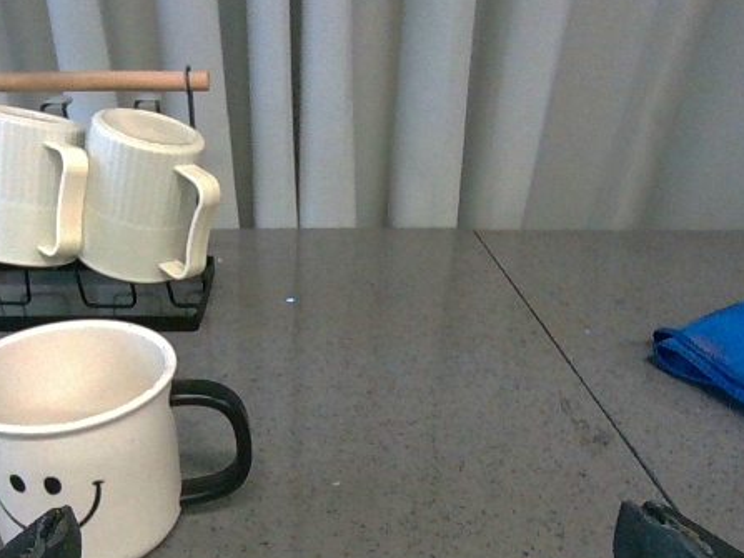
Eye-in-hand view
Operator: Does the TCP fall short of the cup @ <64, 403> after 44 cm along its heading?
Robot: No
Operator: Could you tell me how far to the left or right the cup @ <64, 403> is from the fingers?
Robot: Left: 11.3 cm
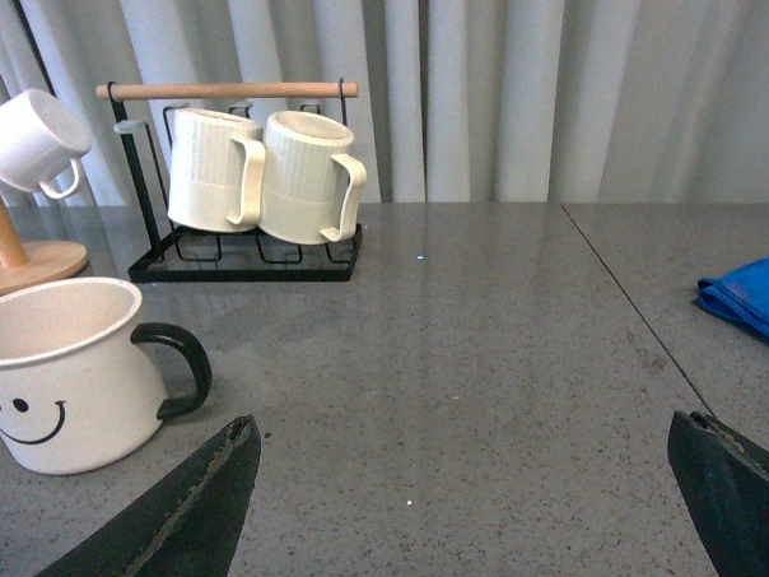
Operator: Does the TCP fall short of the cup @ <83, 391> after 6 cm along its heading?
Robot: Yes
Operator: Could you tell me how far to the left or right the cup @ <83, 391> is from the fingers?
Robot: Left: 18.1 cm
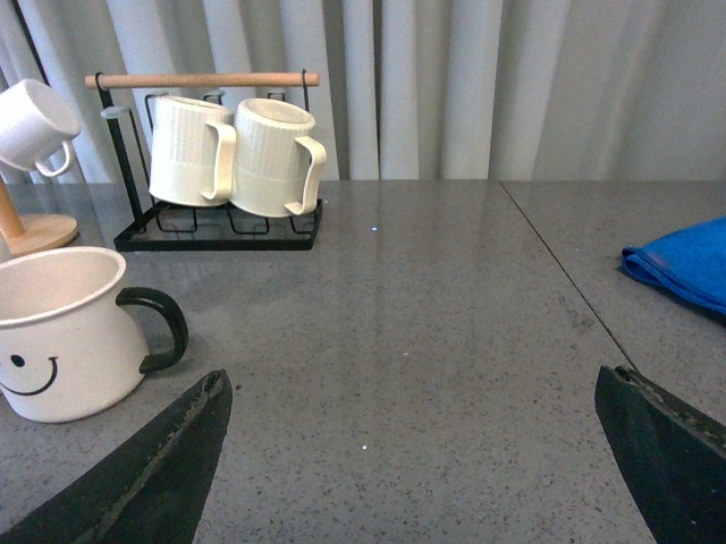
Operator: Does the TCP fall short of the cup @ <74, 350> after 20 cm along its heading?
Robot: No
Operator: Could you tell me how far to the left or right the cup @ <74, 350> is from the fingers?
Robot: Left: 18.1 cm
